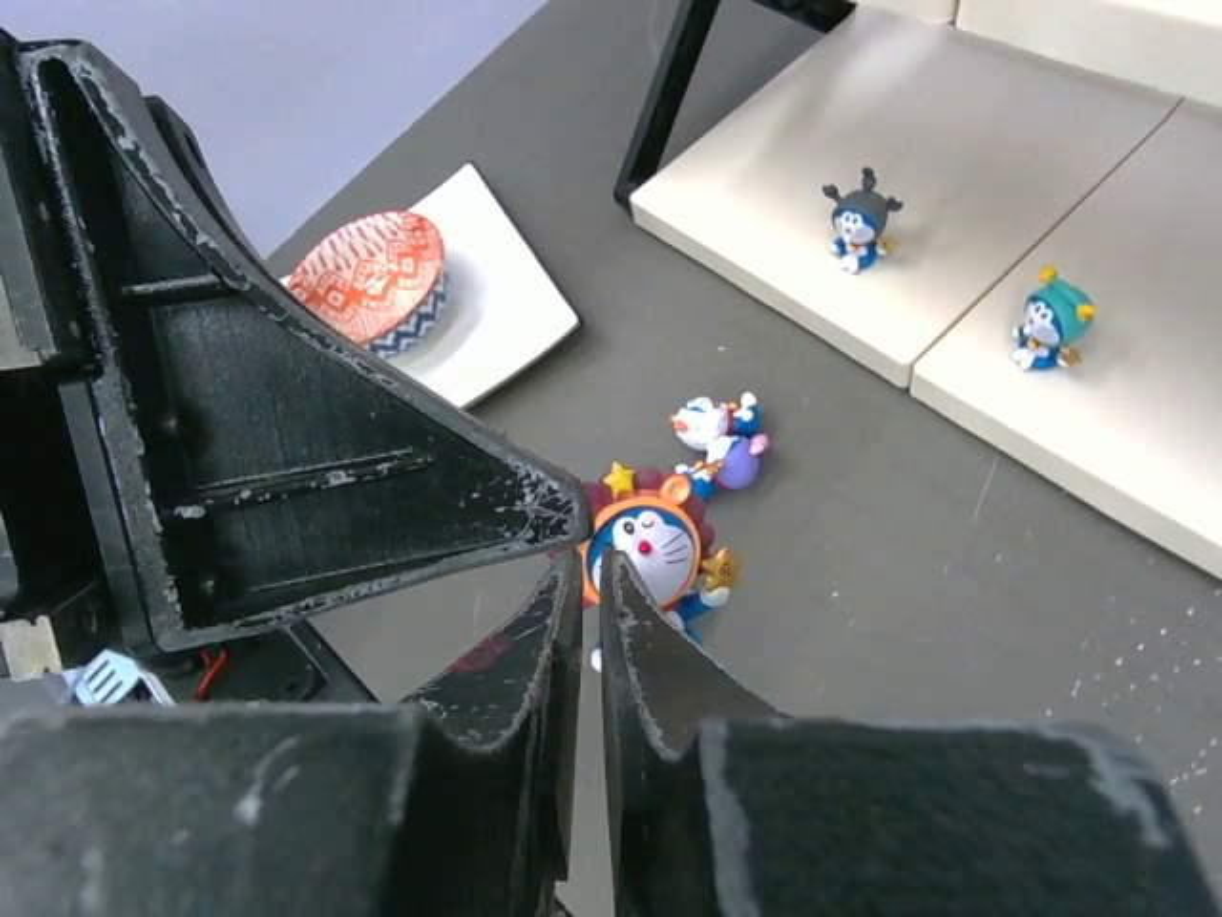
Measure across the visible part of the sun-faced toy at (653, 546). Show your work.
True size ≈ 3.5 cm
Edges: (593, 526), (735, 573)
Apparent size = sqrt((735 - 593)^2 + (573 - 526)^2) = 150 px
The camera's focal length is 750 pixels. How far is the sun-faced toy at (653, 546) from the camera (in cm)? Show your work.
Depth = focal length * true size / apparent size = 750 * 3.5 / 150 = 17.5 cm
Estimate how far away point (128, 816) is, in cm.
3.1
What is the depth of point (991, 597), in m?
0.349
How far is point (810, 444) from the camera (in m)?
0.414
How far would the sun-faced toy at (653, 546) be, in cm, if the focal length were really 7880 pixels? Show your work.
Depth = focal length * true size / apparent size = 7880 * 3.5 / 150 = 183.9 cm
